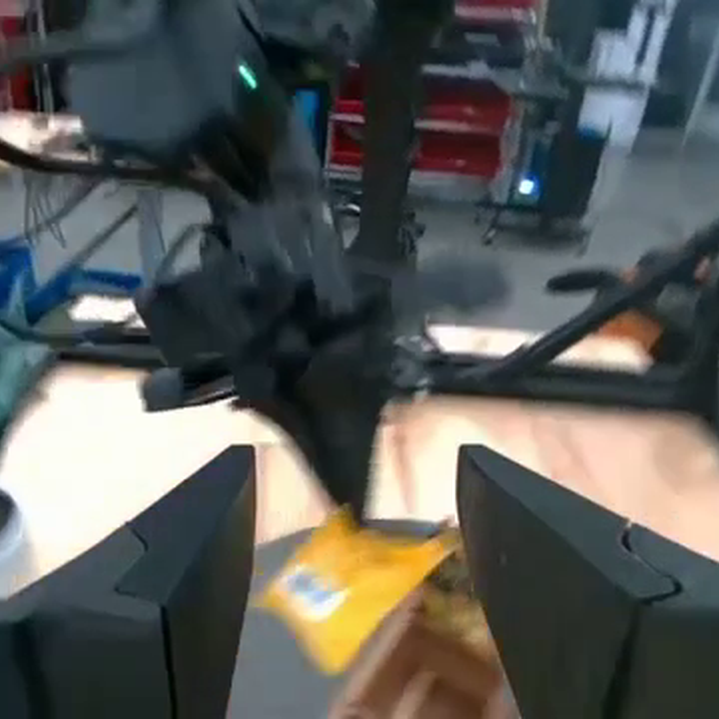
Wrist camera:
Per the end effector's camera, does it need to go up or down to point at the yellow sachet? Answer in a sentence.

Move the hand down.

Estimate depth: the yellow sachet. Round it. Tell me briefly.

Around 10 inches.

